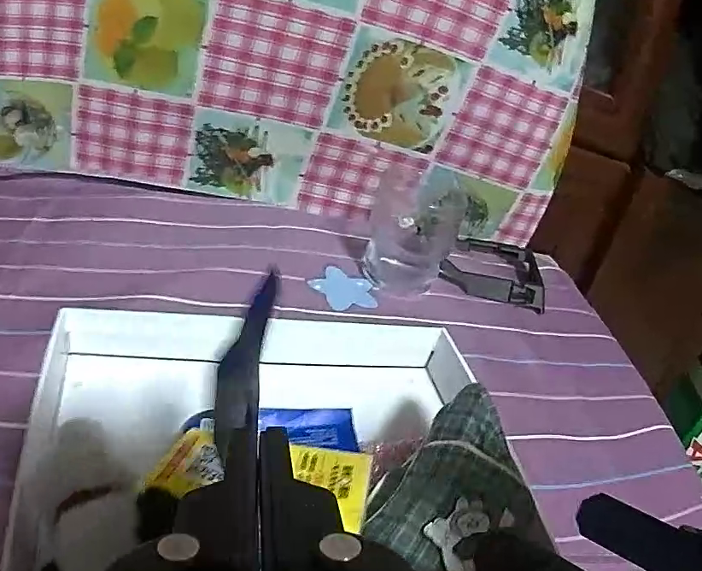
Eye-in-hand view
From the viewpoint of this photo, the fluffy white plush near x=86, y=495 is 18 centimeters away.
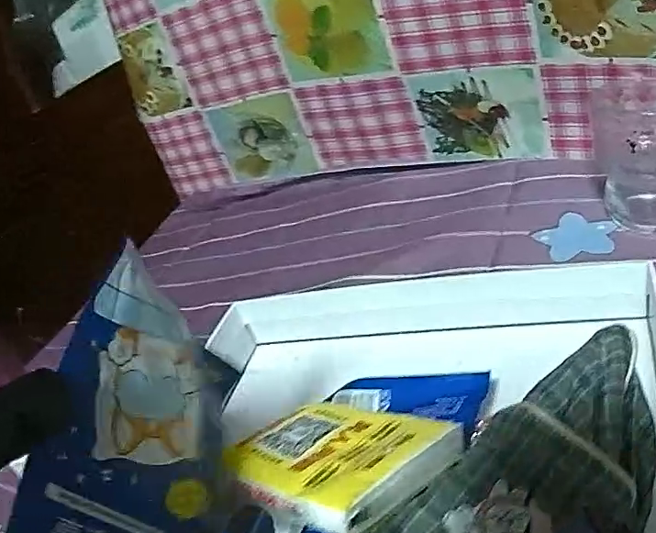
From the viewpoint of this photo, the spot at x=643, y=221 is 35 centimeters away.
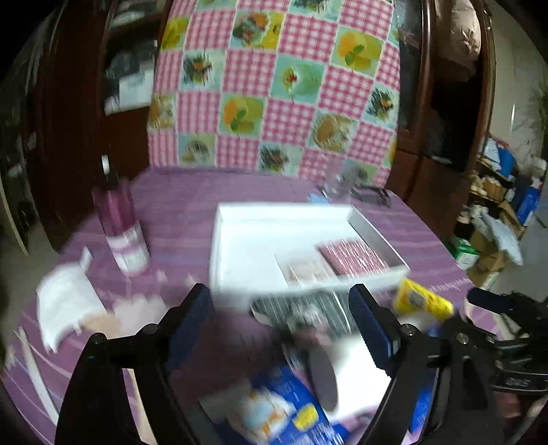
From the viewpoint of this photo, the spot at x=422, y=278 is 31 centimeters away.
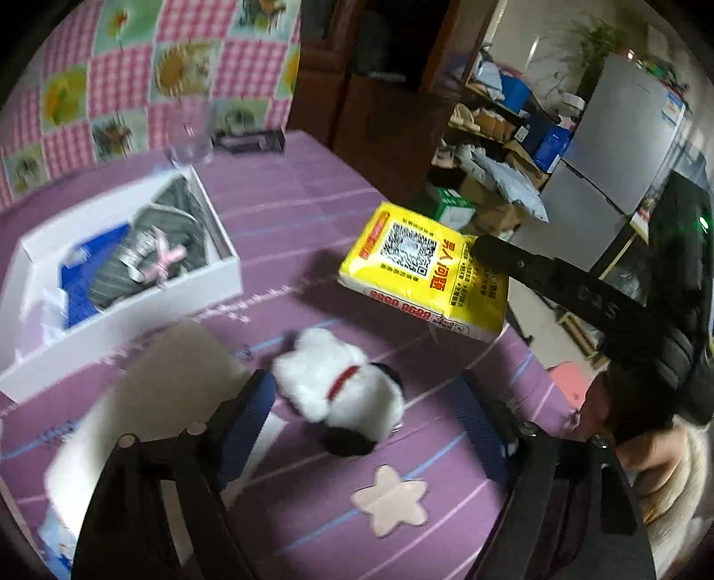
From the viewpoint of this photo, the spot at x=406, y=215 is 18 centimeters away.
